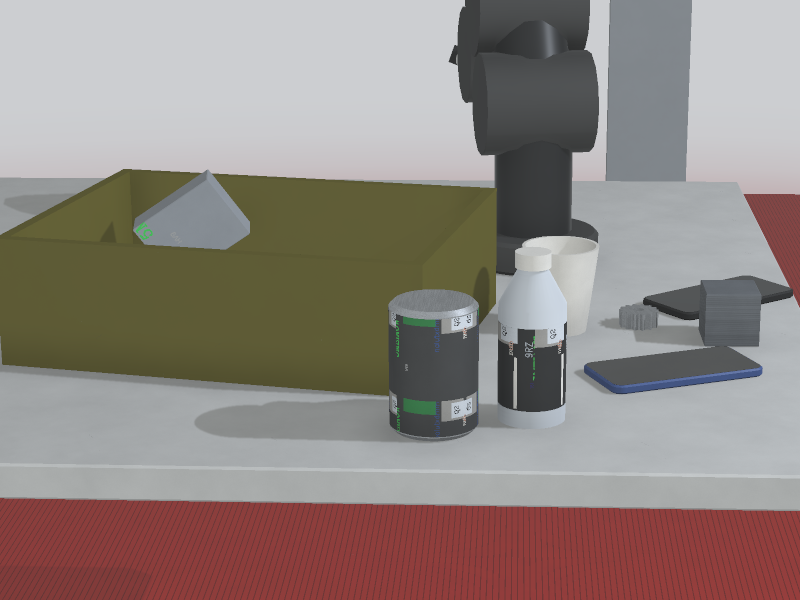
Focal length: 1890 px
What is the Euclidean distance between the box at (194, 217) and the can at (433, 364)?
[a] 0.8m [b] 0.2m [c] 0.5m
c
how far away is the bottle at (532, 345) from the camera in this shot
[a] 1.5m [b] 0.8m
a
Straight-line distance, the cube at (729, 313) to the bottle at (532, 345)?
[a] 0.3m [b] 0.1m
a
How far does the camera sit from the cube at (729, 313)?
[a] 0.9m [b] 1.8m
b
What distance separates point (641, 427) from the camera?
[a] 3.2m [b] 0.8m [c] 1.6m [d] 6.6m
c
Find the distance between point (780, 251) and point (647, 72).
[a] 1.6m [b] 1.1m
a
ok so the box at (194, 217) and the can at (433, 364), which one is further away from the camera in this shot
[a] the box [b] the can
a
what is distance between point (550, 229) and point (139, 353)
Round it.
0.5m
